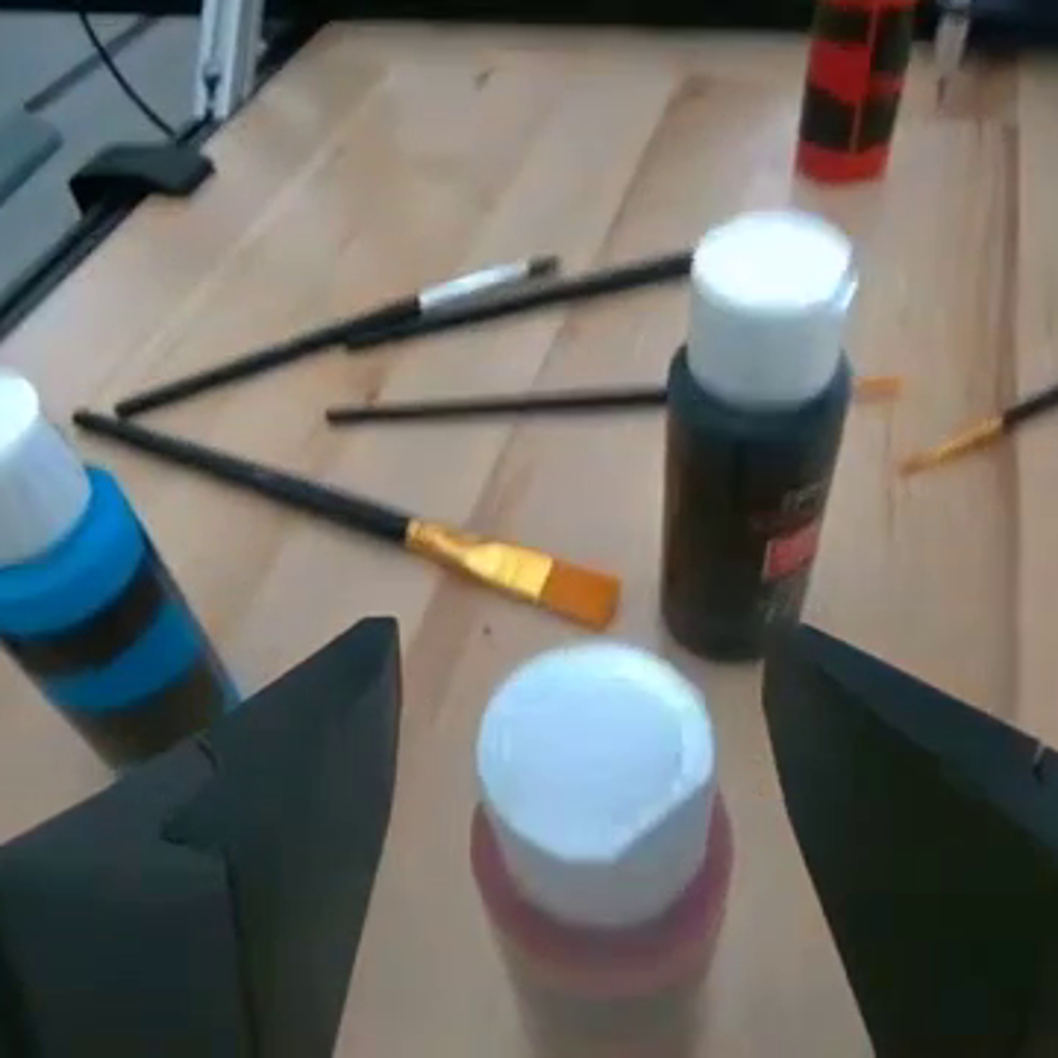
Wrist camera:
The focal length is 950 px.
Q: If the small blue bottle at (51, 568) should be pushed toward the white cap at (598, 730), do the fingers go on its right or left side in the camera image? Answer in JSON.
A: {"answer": "left"}
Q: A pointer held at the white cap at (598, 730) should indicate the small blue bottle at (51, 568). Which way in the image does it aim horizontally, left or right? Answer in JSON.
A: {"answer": "left"}
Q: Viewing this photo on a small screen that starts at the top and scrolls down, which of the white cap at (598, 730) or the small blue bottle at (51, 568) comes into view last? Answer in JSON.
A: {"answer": "the white cap"}
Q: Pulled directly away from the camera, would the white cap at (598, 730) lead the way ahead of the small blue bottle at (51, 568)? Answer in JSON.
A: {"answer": "no"}
